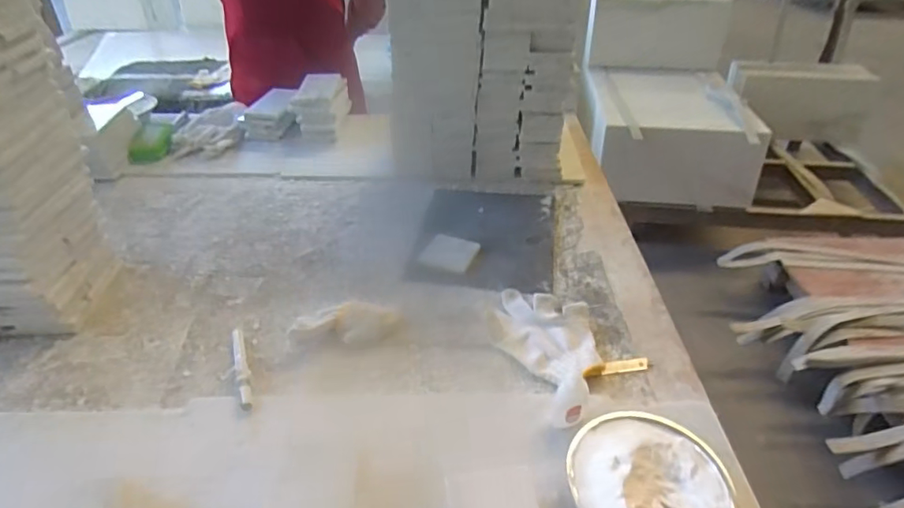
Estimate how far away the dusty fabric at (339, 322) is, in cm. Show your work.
Edges: (292, 323), (400, 323)
Physical size ≈ 14.4 cm
Apparent size = 400 − 292 = 108 px
Focal length ≈ 520 px
Distance from the camera = focal length × physical size ÷ apparent size = 520 × 14.4 ÷ 108 = 69.3 cm
